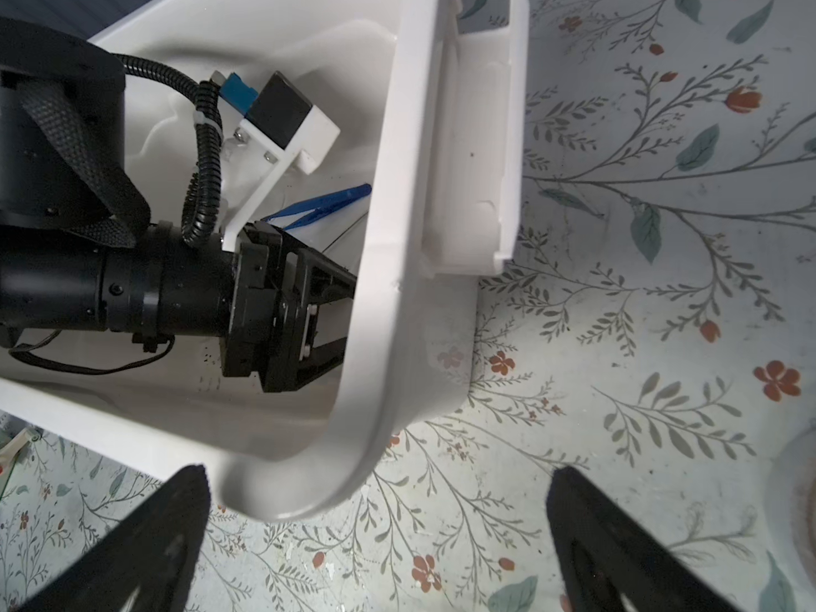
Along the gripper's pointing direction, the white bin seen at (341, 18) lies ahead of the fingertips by 194 millimeters.
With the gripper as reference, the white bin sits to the left.
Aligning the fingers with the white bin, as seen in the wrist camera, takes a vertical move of 114 millimeters up.
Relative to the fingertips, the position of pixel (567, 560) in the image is lower.
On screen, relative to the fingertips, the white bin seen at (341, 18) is higher.
